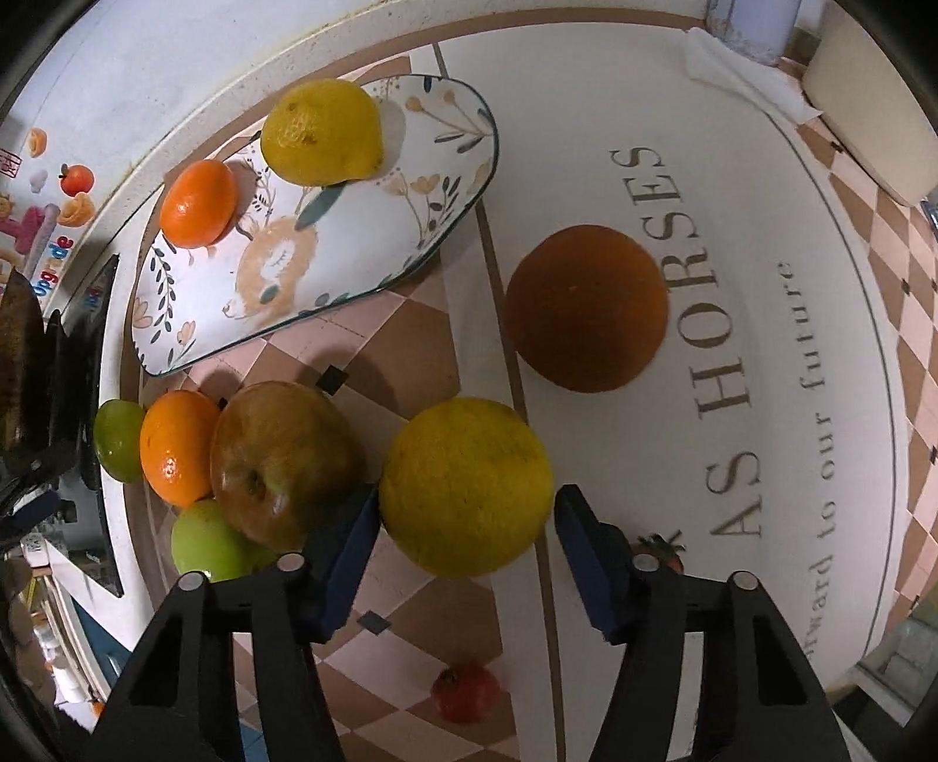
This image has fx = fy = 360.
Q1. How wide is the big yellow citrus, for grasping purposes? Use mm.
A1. 53

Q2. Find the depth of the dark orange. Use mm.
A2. 96

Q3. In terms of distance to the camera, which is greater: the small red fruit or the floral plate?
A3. floral plate

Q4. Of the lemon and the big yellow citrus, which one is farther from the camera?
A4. lemon

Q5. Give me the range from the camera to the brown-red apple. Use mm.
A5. 105

